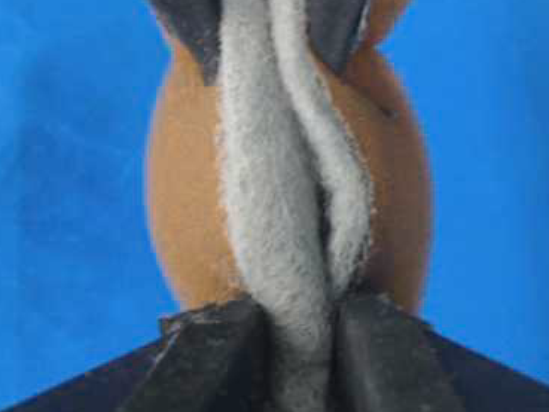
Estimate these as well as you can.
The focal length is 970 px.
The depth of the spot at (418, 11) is 31.6 centimeters.
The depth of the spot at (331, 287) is 15.2 centimeters.
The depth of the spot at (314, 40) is 15.3 centimeters.
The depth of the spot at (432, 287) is 28.4 centimeters.
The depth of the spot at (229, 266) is 15.4 centimeters.
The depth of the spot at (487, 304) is 28.3 centimeters.
